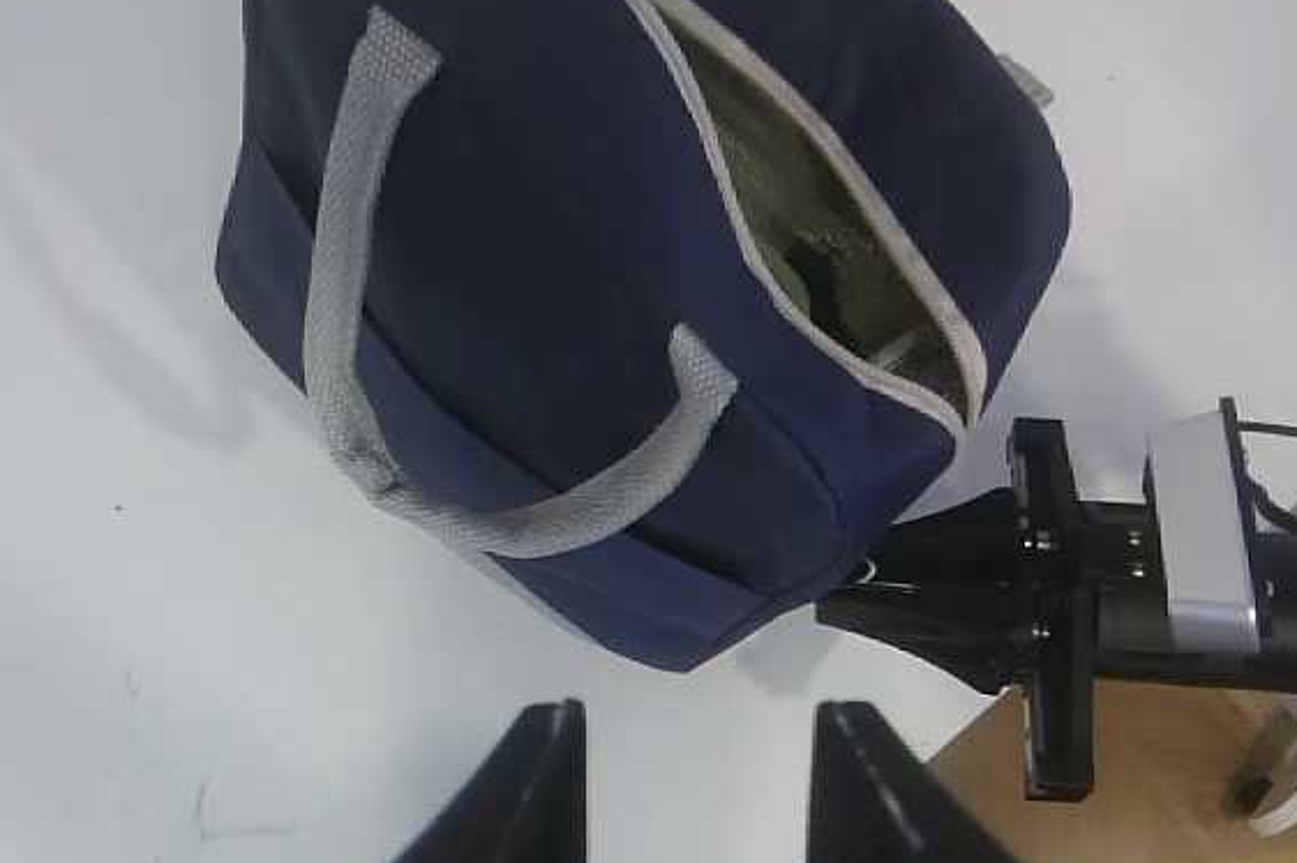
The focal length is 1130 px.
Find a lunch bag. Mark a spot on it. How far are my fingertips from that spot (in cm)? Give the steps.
Where the fingertips would meet: pixel (702, 786), depth: about 12.0 cm
Lunch bag: pixel (568, 248), depth: about 27.9 cm
Ahead = object depth - fingertip depth = 27.9 - 12.0 = 15.9 cm
Right of the fingertips: about -3.0 cm
Down from the fingertips: about -9.1 cm
Total distance = sqrt(ahead^2 + right^2 + down^2) = sqrt(15.9^2 + (-3.0)^2 + (-9.1)^2) = 18.6 cm
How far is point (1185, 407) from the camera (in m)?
0.590
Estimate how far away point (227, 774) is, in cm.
40.0
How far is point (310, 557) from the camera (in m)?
0.427
